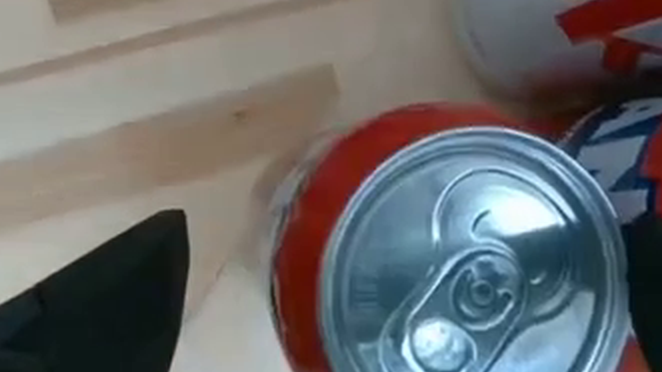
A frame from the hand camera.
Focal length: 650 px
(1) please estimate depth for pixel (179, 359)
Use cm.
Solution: Approx. 21.2 centimetres.
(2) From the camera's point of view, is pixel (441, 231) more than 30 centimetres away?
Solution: No.
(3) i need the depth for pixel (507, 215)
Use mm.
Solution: Approx. 105 millimetres.
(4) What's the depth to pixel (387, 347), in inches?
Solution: Approx. 4.0 inches.
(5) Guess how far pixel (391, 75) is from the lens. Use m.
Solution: Approx. 0.228 metres.
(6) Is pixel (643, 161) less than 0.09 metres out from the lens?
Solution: No.
